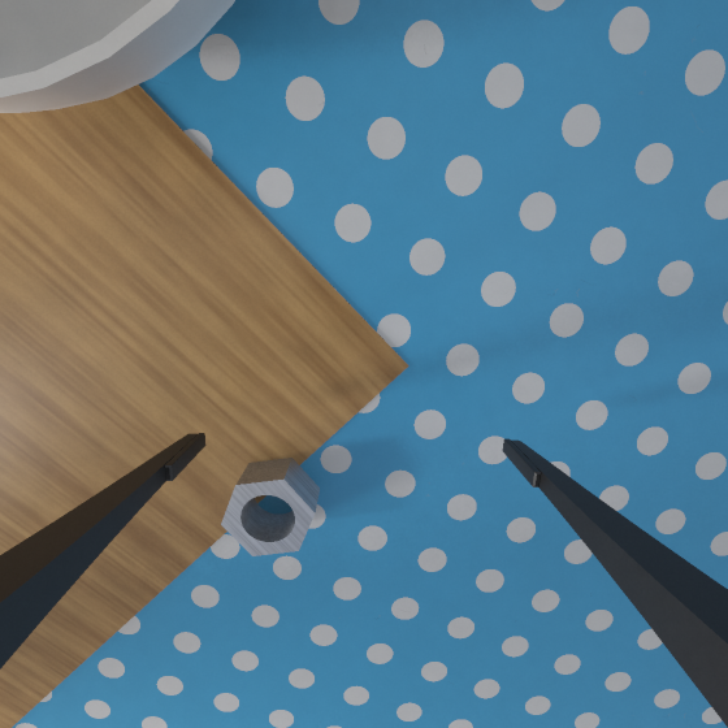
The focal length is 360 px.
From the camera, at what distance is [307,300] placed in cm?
13.6

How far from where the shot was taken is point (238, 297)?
136 mm

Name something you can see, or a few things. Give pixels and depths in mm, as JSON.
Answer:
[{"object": "nut", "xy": [265, 524], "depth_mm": 151}]

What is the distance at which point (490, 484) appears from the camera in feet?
0.513

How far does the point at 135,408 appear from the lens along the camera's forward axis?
5.76 inches

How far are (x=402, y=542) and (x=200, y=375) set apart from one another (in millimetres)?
114

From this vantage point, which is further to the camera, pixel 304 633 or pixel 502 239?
pixel 304 633

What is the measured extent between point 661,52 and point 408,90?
0.084 m

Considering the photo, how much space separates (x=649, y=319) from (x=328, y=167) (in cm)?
13.4

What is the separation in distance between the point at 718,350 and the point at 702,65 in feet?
0.330

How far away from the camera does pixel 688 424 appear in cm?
15.0

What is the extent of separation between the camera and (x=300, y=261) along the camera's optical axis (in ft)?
0.436

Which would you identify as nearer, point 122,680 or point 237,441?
point 237,441

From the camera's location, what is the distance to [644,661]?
181mm

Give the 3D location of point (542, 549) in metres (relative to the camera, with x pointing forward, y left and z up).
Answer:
(0.165, -0.082, -0.085)

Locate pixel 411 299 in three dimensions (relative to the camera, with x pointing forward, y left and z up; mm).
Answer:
(137, -18, 25)

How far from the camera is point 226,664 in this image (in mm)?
179
